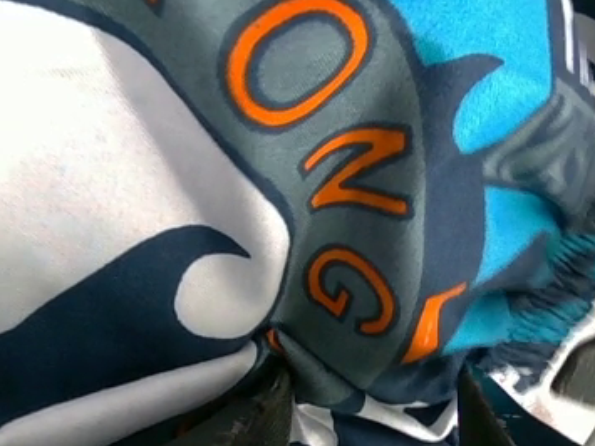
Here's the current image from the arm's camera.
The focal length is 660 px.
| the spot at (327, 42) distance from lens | 8.9 centimeters |
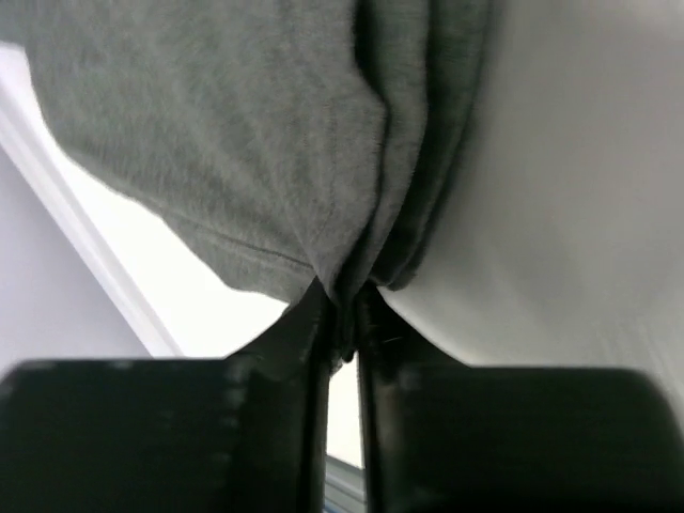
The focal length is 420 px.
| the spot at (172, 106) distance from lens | 16.8 centimeters |
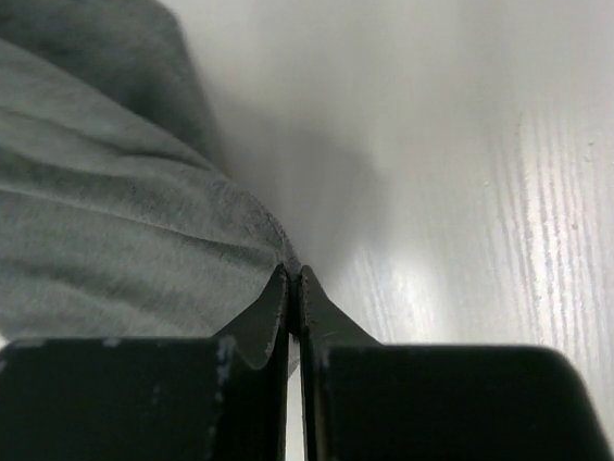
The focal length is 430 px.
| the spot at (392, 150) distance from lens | 24.3 centimeters |
